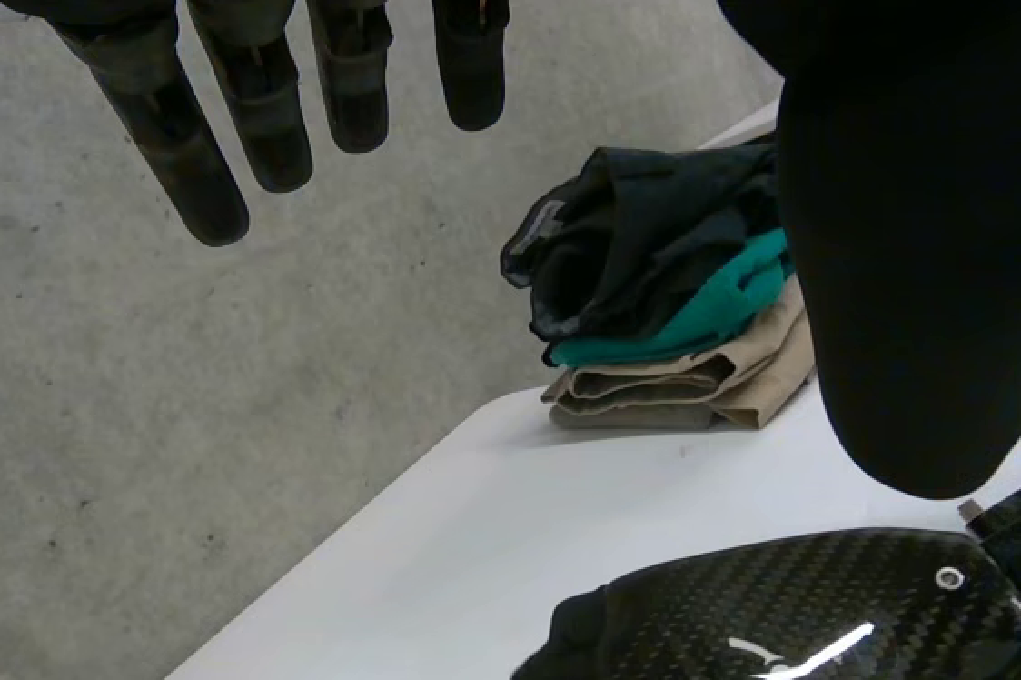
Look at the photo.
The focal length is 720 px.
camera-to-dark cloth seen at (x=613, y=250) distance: 0.556 m
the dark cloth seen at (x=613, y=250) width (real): 0.202 m
